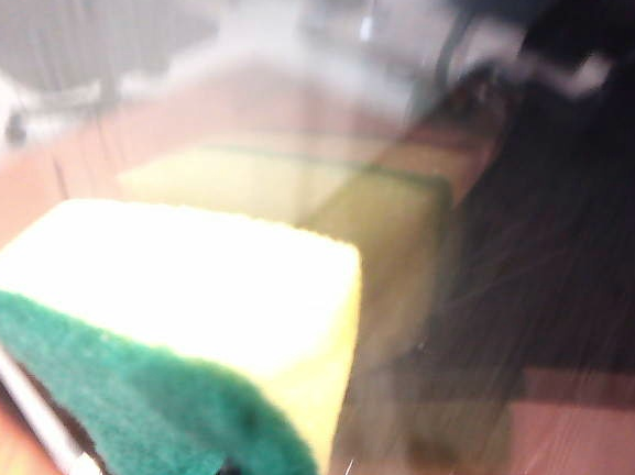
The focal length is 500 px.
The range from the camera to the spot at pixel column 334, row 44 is 29 in.
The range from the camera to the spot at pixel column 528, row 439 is 13 in.
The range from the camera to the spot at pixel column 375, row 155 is 22 in.
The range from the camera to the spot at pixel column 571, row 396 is 14 in.
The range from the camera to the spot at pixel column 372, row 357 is 15 in.
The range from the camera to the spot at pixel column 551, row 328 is 16 in.
